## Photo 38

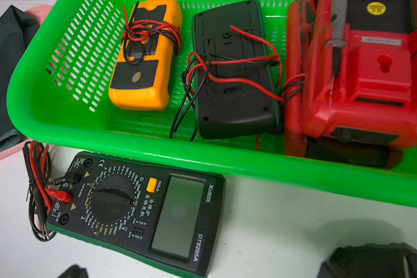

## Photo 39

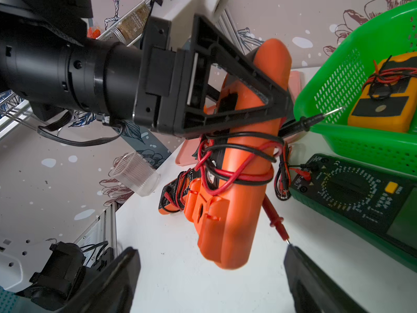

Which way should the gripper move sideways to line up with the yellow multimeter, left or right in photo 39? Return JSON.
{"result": "right"}

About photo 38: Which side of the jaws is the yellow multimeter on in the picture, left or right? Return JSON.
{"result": "left"}

